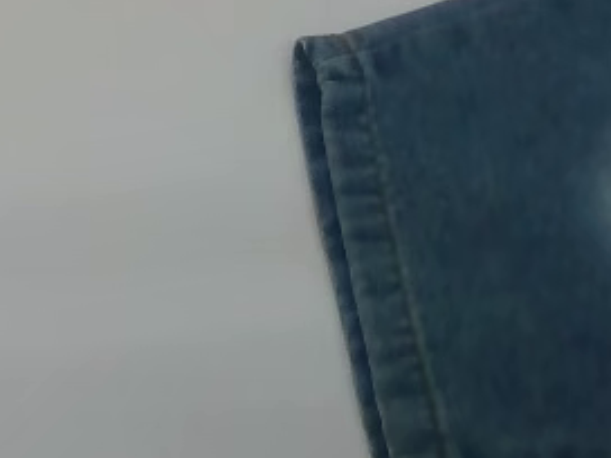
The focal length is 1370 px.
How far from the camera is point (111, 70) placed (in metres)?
0.466

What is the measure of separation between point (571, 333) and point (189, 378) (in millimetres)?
112

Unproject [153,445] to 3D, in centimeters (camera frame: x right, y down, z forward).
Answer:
(-4.3, 6.2, 39.2)

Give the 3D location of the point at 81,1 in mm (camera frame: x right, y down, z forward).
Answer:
(-75, -76, 481)

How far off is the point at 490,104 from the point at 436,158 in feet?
0.084

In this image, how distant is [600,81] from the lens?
0.435m

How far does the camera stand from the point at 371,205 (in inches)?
16.70

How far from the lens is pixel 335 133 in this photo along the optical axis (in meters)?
0.437

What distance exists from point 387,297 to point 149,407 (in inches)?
3.03

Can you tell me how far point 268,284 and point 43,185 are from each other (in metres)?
0.081

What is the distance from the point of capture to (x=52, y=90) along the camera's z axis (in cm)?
46.3

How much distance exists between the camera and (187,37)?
469 millimetres

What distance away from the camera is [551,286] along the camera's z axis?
15.91 inches

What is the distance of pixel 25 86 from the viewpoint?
1.527ft

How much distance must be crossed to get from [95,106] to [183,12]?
0.046m

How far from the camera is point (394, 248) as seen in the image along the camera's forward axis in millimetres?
417

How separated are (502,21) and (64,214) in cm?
15.3

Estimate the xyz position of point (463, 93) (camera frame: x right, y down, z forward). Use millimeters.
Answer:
(50, -43, 440)
